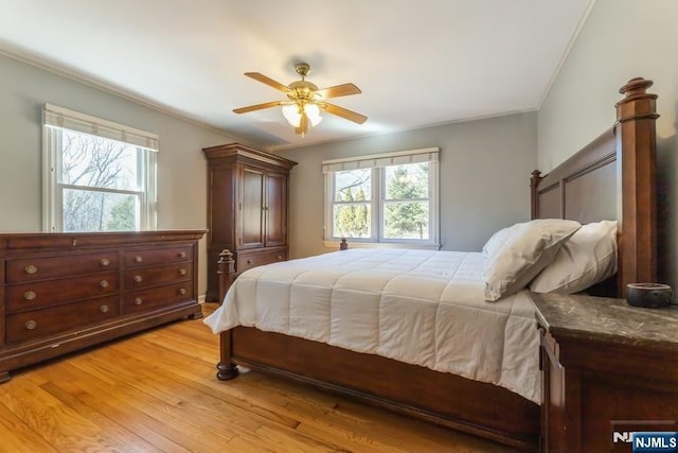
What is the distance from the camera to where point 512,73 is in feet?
8.45

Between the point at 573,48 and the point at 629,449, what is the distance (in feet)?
8.39

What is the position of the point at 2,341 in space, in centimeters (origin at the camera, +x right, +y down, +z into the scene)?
(-221, 75, 191)

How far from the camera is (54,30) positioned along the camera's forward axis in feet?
6.62

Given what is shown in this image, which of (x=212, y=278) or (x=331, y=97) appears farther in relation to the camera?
(x=212, y=278)

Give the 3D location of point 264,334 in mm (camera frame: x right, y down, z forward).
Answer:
(-468, 677, 1820)

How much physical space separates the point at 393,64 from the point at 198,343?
290cm

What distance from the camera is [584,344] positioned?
66 cm

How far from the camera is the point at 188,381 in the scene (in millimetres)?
1896

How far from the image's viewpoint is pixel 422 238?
395cm

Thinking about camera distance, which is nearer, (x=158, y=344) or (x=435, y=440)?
(x=435, y=440)

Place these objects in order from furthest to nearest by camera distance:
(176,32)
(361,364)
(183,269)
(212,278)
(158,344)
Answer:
1. (212,278)
2. (183,269)
3. (158,344)
4. (176,32)
5. (361,364)

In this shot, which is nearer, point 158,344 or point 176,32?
point 176,32

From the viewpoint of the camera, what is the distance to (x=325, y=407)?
1628 millimetres

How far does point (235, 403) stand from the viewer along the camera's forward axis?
1665 millimetres

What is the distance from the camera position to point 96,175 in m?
2.90

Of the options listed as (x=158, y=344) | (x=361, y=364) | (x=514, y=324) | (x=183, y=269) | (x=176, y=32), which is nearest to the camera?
(x=514, y=324)

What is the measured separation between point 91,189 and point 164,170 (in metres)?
0.76

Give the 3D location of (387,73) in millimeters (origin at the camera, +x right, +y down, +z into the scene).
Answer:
(430, -1362, 2592)

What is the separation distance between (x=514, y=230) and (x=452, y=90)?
158 centimetres

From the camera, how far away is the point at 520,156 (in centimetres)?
340

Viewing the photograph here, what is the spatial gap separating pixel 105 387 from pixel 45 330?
769mm

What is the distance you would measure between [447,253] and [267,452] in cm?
221
